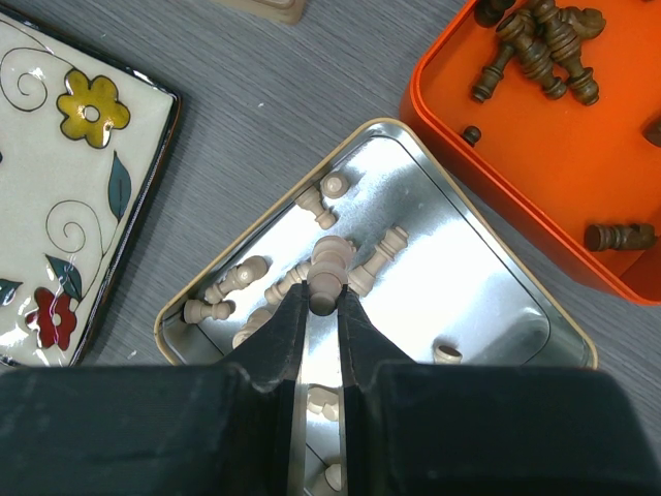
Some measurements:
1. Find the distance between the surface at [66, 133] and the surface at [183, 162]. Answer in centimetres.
7.5 cm or so.
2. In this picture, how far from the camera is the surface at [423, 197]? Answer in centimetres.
It's roughly 25.9 cm from the lens.
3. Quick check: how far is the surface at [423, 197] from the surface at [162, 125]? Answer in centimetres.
Somewhere around 16.9 cm.
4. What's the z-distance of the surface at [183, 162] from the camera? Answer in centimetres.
Close to 26.8 cm.
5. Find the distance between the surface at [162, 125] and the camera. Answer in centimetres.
24.6 cm.
